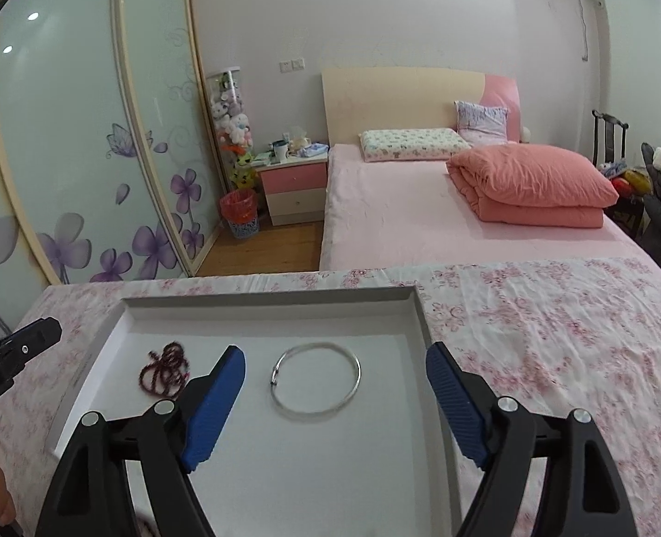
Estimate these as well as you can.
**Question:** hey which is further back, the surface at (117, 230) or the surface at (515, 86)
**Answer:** The surface at (515, 86)

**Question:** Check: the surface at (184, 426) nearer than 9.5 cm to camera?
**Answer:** Yes

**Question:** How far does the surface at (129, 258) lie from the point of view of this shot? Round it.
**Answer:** 112 cm

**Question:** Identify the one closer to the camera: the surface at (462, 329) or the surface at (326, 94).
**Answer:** The surface at (462, 329)

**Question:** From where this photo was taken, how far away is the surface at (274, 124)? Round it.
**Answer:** 189 cm

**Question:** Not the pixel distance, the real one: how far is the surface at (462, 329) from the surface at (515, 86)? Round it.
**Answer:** 229 cm

